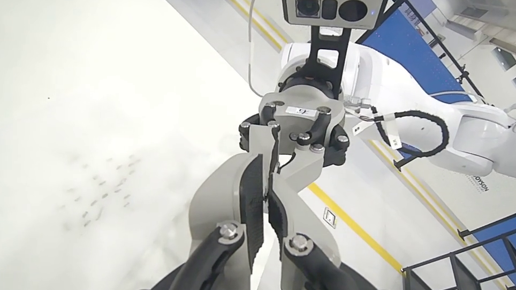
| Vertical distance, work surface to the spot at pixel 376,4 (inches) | 11.9 |
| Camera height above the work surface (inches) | 11.9 |
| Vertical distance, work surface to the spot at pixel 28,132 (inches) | 0.0 |
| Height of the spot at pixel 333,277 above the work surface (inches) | 10.0 |
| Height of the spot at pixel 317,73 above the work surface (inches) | 9.1 |
